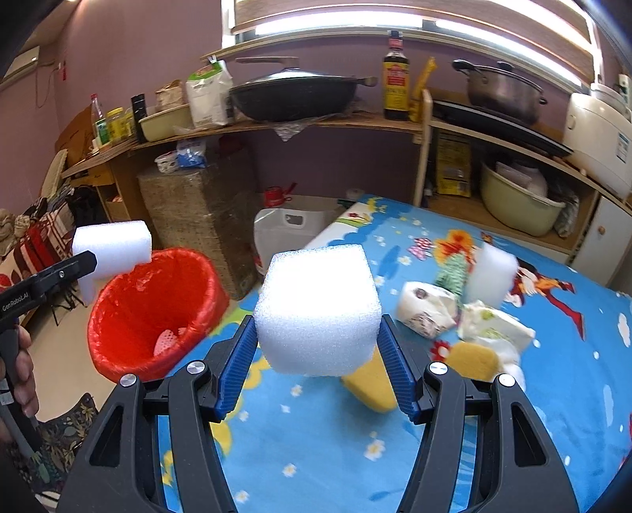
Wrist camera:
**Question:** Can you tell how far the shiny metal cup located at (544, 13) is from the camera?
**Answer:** I'd need a view that shows the shiny metal cup, and this one doesn't.

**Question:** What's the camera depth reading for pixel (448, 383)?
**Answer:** 2.5 in

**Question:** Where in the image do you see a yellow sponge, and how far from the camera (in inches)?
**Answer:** (472, 361), 6.5 in

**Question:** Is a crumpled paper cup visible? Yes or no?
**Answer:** yes

